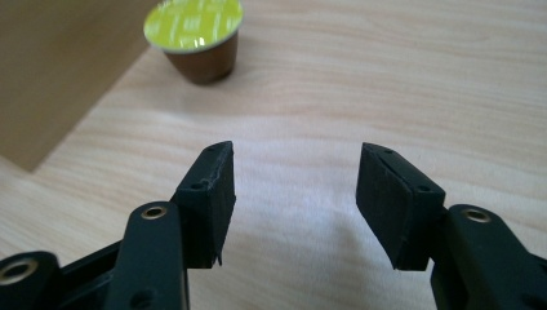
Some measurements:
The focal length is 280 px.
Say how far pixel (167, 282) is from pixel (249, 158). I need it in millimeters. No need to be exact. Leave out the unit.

97

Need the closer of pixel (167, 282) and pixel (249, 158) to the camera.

pixel (167, 282)

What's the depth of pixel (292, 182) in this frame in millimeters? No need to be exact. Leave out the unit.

132

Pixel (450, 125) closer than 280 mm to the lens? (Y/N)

Y

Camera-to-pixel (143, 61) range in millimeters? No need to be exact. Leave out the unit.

189

